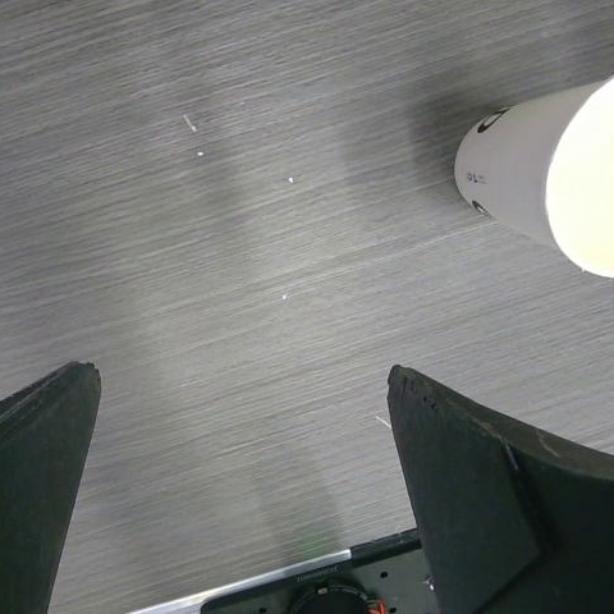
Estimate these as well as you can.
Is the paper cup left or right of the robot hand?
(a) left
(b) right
b
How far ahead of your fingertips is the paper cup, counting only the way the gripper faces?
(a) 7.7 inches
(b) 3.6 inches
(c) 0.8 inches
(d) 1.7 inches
b
